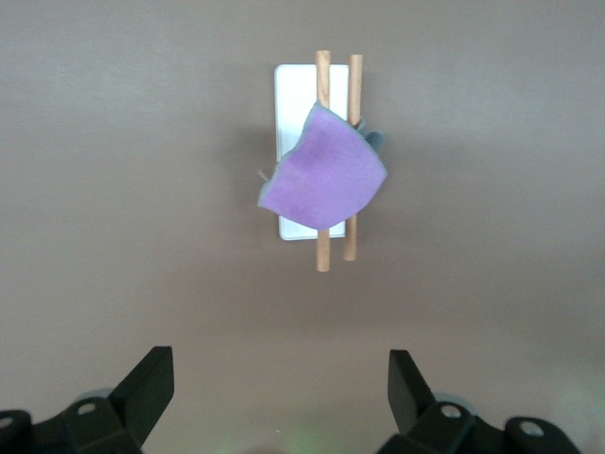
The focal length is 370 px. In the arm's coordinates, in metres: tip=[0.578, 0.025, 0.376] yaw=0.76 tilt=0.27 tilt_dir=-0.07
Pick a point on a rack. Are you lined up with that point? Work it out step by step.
Rack: pixel (295, 79)
Spot straight below the gripper: (249, 202)
Gap right in the image ≈ 0.069 m
Gap up in the image ≈ 0.163 m
Image right, in the arm's axes = (cos(yaw), sin(yaw)) = (cos(0.76), sin(0.76)) = (0.725, 0.689)
Image up, in the arm's axes = (-sin(yaw), cos(yaw)) = (-0.689, 0.725)
Move = gap right · image right + gap up · image up = 0.069 · (0.725, 0.689) + 0.163 · (-0.689, 0.725) = (-0.062, 0.166) m
Target = tip + move = (0.578, 0.025) + (-0.062, 0.166) = (0.516, 0.191) m
Length of the move = √((-0.062)² + 0.166²) = 0.177 m
Lined up (within 0.02 m)? 0.177 ≥ 0.02, so no
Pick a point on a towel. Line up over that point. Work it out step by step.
Towel: pixel (323, 181)
Spot straight below the gripper: (249, 202)
Gap right in the image ≈ 0.077 m
Gap up in the image ≈ 0.047 m
Image right, in the arm's axes = (cos(yaw), sin(yaw)) = (cos(0.76), sin(0.76)) = (0.725, 0.689)
Image up, in the arm's axes = (-sin(yaw), cos(yaw)) = (-0.689, 0.725)
Move = gap right · image right + gap up · image up = 0.077 · (0.725, 0.689) + 0.047 · (-0.689, 0.725) = (0.023, 0.087) m
Target = tip + move = (0.578, 0.025) + (0.023, 0.087) = (0.601, 0.112) m
Length of the move = √(0.023² + 0.087²) = 0.090 m
Lined up already (within 0.02 m)? 0.090 ≥ 0.02, so no
